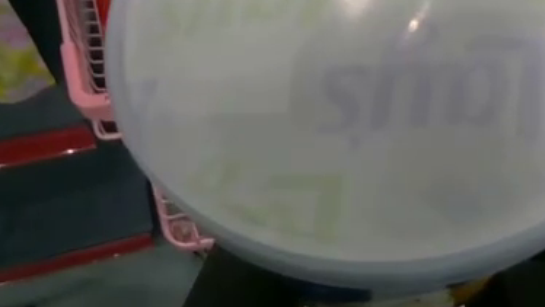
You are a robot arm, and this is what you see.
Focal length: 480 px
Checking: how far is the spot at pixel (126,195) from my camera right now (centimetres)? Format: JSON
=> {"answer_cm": 108.6}
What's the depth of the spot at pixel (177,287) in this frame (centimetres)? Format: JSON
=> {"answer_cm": 112.5}
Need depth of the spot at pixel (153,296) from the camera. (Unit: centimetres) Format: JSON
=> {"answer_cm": 111.8}
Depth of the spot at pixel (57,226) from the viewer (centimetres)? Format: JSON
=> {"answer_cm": 106.0}
